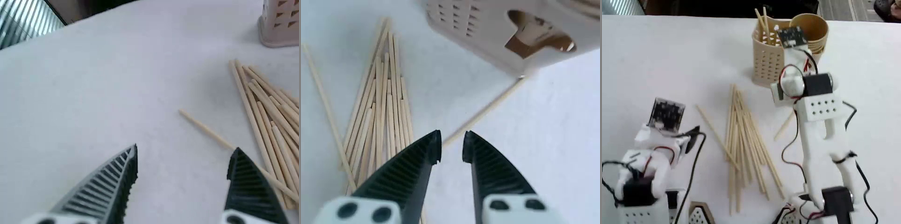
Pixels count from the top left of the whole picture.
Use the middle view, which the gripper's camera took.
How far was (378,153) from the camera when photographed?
0.252m

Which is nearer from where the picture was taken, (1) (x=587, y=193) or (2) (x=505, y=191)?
(2) (x=505, y=191)

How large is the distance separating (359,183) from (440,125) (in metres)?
0.120

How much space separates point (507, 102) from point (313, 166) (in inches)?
9.82

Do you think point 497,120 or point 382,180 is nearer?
point 382,180

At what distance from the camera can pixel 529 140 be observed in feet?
0.848

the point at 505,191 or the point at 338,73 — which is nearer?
the point at 505,191

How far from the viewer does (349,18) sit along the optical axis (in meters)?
0.251

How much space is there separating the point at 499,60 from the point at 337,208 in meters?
0.217

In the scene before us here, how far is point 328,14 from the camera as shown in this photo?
251 millimetres

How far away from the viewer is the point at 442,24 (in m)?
0.239

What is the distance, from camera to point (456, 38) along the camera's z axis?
0.822 feet

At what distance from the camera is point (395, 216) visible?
0.233 ft

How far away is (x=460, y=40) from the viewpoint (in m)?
0.247

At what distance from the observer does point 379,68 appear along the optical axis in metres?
0.252

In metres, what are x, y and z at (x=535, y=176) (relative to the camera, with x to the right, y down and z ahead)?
(0.100, 0.079, 0.260)

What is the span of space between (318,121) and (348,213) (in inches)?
8.78

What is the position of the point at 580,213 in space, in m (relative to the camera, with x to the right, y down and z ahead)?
(0.156, 0.126, 0.262)

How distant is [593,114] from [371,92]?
0.270 meters

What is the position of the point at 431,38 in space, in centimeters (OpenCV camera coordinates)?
(-2.8, -8.8, 25.3)

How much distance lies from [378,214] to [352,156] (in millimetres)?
207
